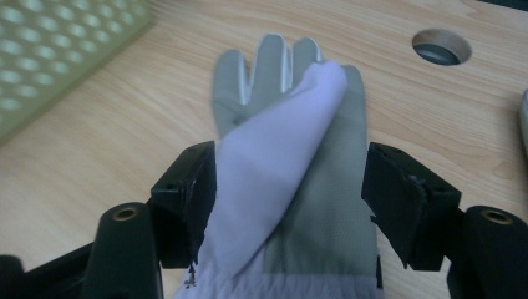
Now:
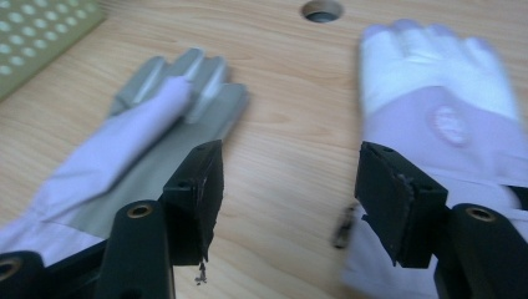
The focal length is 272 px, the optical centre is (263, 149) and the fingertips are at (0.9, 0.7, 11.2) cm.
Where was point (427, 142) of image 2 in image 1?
out of view
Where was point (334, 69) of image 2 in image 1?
[475, 141]
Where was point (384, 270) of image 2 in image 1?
out of view
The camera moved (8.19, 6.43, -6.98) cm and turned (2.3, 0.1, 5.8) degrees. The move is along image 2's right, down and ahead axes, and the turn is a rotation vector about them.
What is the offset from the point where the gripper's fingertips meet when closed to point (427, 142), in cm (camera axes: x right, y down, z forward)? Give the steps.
In image 1: out of view, so can't triangulate
Depth by eye ≈ 17.1 cm
Right of the camera = (x − centre x) × depth ÷ focal length = (427 − 263) × 17.1 ÷ 272 = 10.3 cm
Down from the camera = (y − centre y) × depth ÷ focal length = (142 − 149) × 17.1 ÷ 272 = -0.4 cm
Offset = (right, down, depth) − fingertips = (10.3, -0.4, 17.1) − (0.9, 0.7, 11.2) = (9.4, -1.1, 5.9) cm
Is that point where the fingertips would close? no
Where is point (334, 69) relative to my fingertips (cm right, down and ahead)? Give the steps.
In image 1: (475, 141)
Lens distortion: small
Corrected for the turn = (475, 141) rotated by (-2.3, -0.1, -5.8) degrees = (472, 131)
Disparity in x = 472 − 334 = 138 px
Pixels from centre = 472 − 263 = 209 px
Depth = (focal length × move right − pixels from centre × move ahead) ÷ disparity = (272 × 8.19 − 209 × (-6.98)) ÷ 138 = (2227.68 − (-1458.82)) ÷ 138 = 3686.5 ÷ 138 = 26.7 cm
Right of the camera = (x − centre x) × depth ÷ focal length = (334 − 263) × 26.7 ÷ 272 = 7.0 cm
Down from the camera = (y − centre y) × depth ÷ focal length = (69 − 149) × 26.7 ÷ 272 = -7.9 cm
Offset = (right, down, depth) − fingertips = (7.0, -7.9, 26.7) − (0.9, 0.7, 11.2) = (6.1, -8.6, 15.5) cm
Is that point where the fingertips would close? no
